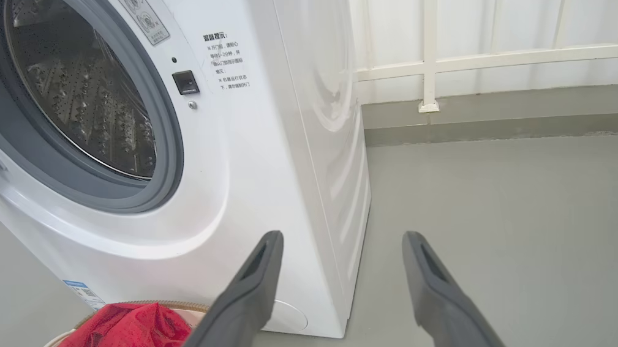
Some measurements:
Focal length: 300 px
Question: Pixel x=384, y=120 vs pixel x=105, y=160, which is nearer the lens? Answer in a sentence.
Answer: Of pixel x=384, y=120 and pixel x=105, y=160, the camera is closer to pixel x=105, y=160.

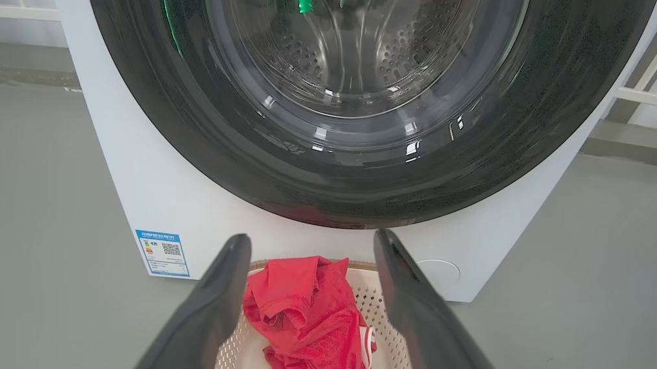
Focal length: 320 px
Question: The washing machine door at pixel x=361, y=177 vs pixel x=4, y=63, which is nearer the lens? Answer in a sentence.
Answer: Of the washing machine door at pixel x=361, y=177 and pixel x=4, y=63, the camera is closer to the washing machine door at pixel x=361, y=177.

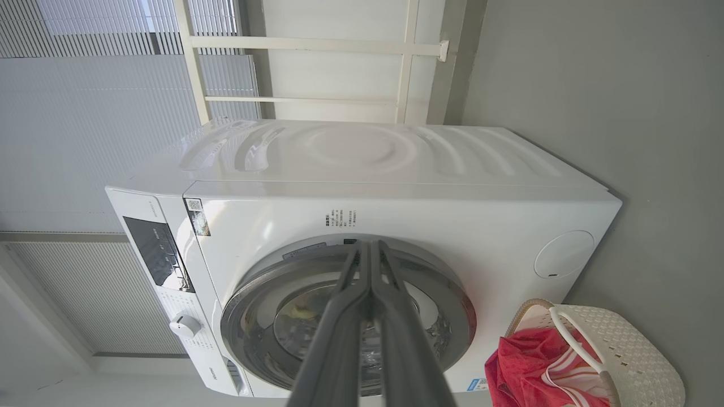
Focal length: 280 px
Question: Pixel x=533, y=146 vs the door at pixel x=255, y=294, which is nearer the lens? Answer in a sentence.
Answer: Of pixel x=533, y=146 and the door at pixel x=255, y=294, the camera is closer to the door at pixel x=255, y=294.

